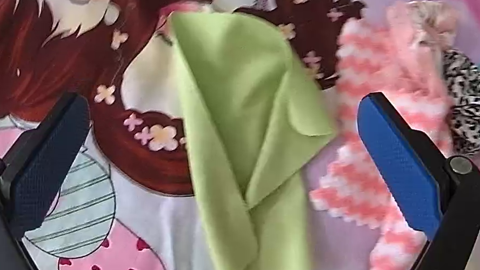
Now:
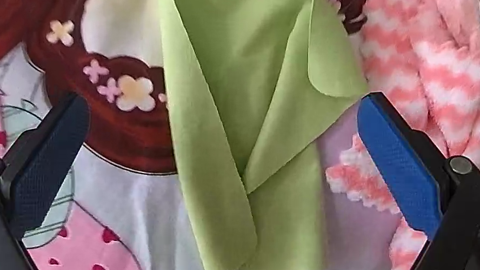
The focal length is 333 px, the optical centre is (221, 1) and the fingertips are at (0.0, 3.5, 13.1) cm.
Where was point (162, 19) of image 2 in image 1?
[180, 83]
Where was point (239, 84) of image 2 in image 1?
[239, 129]
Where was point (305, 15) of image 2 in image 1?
[287, 78]
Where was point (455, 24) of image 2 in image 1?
[414, 73]
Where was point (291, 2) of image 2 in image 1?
[276, 69]
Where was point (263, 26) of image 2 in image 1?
[256, 86]
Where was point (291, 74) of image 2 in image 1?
[278, 120]
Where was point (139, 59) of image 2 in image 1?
[164, 113]
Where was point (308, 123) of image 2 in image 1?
[293, 156]
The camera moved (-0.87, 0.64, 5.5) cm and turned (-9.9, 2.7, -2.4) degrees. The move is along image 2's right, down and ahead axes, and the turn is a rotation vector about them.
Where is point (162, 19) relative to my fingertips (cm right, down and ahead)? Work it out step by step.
Same point in image 1: (180, 83)
Lens distortion: small
Without the rotation = (180, 83) rotated by (9.9, -2.7, 2.4) degrees = (163, 22)
Disparity in y = 22 - 19 = 3 px, too small to triangulate
Depth by eye ≈ 14.2 cm
Right of the camera = (x - centre x) * depth / focal length = (162 - 221) * 14.2 / 333 = -2.5 cm
Down from the camera = (y - centre y) * depth / focal length = (19 - 1) * 14.2 / 333 = 0.8 cm
Offset = (right, down, depth) - fingertips = (-2.5, 0.8, 14.2) - (0.0, 3.5, 13.1) = (-2.5, -2.7, 1.1) cm
Between the fingers? no
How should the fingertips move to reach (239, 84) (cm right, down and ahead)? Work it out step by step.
Same point in image 1: (239, 129)
Lens distortion: small
Without the rotation = (239, 129) rotated by (9.9, -2.7, 2.4) degrees = (219, 67)
Disparity in x = 219 - 239 = -20 px
Pixels from centre = 219 - 221 = -2 px
Depth = (focal length * move right - pixels from centre * move ahead) / disparity = (333 * (-0.87) - (-2) * 5.5) / (-20) = (-289.71 - (-11)) / (-20) = -278.71 / (-20) = 13.9 cm
Right of the camera = (x - centre x) * depth / focal length = (239 - 221) * 13.9 / 333 = 0.8 cm
Down from the camera = (y - centre y) * depth / focal length = (84 - 1) * 13.9 / 333 = 3.5 cm
Offset = (right, down, depth) - fingertips = (0.8, 3.5, 13.9) - (0.0, 3.5, 13.1) = (0.8, 0.0, 0.8) cm
Between the fingers? maybe
